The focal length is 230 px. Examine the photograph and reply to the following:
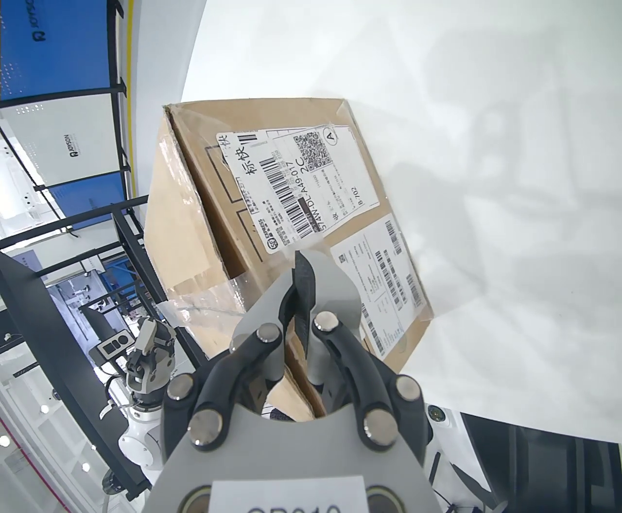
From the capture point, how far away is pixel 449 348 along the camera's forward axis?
0.832 ft

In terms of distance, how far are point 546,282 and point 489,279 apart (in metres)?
0.039

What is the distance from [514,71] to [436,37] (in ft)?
0.187

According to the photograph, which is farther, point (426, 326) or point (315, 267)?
point (426, 326)

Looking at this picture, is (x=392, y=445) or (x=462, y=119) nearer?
(x=392, y=445)

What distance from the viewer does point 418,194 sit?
0.207 meters

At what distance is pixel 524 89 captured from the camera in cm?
13.0

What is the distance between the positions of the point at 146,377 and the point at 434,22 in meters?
0.508

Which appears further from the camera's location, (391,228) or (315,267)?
(391,228)

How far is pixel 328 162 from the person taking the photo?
0.173 meters

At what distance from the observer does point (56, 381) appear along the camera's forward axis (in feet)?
1.747

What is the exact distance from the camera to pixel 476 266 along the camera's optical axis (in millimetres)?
199

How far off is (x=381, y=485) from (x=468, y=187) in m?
0.200

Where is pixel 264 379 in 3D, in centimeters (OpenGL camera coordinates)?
(-1.4, -4.0, -7.8)

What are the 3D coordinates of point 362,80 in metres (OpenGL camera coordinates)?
(0.049, 0.155, -0.195)

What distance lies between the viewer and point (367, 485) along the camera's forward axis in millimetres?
46

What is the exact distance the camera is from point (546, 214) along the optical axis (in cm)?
15.1
